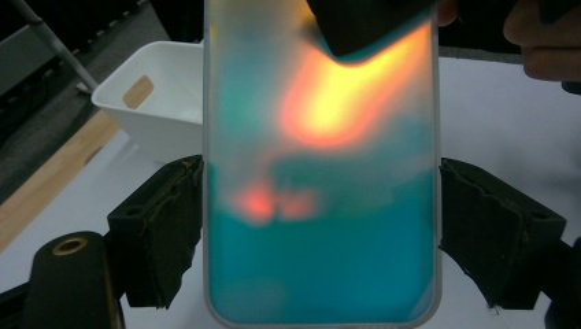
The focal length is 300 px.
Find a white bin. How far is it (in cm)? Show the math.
Location: (167, 77)
Edge pixels: (147, 45), (147, 151)
Size in pixels = 151 - 45 = 106 px
Real size ≈ 11.1 cm
Distance from the camera = focal length × real size / size in pixels = 300 × 11.1 / 106 = 31.4 cm
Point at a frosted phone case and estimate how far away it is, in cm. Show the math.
Location: (321, 145)
Edge pixels: (207, 163), (435, 163)
Size in pixels = 435 - 207 = 228 px
Real size ≈ 6.7 cm
Distance from the camera = focal length × real size / size in pixels = 300 × 6.7 / 228 = 8.8 cm
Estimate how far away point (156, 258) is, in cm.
6.5
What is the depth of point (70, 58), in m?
1.427
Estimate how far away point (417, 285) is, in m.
0.083
